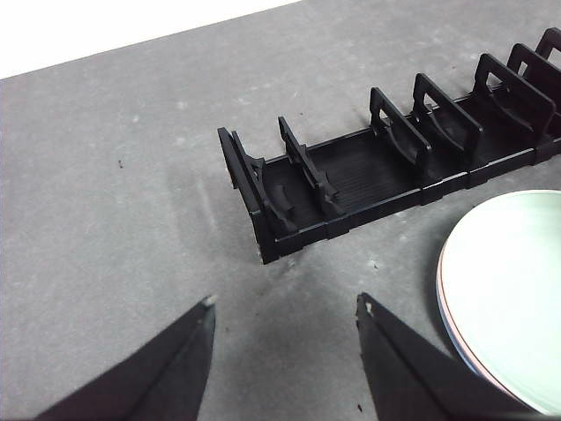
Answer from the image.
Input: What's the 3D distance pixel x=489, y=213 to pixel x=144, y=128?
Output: About 41.9 cm.
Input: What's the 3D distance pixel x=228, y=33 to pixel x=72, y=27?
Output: About 23.7 cm.
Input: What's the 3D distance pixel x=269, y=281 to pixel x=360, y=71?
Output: About 34.8 cm.
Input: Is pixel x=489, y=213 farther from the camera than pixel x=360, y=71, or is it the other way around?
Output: Pixel x=360, y=71.
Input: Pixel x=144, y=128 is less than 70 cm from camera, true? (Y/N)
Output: Y.
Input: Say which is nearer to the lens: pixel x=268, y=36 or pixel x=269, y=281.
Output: Pixel x=269, y=281.
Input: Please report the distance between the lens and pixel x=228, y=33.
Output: About 66.1 cm.
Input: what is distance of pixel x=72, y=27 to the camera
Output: About 62.3 cm.
